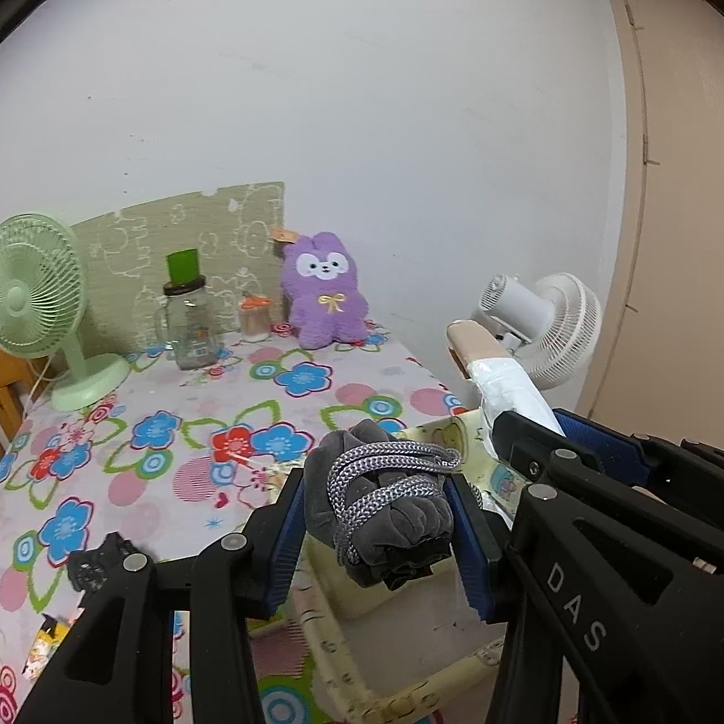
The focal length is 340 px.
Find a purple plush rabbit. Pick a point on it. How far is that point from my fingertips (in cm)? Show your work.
Where the fingertips would meet: pixel (374, 479), depth ~ 13.1 cm
Purple plush rabbit: pixel (329, 310), depth ~ 54.9 cm
Forward = object depth - fingertip depth = 54.9 - 13.1 = 41.8 cm
Right of the fingertips ~ -7.4 cm
Down from the fingertips ~ -16.4 cm
Straight-line distance = sqrt(forward**2 + right**2 + down**2) = sqrt(41.8**2 + (-7.4)**2 + (-16.4)**2) = 45.5 cm
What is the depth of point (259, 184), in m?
0.52
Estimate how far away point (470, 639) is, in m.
0.18
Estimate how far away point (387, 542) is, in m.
0.09
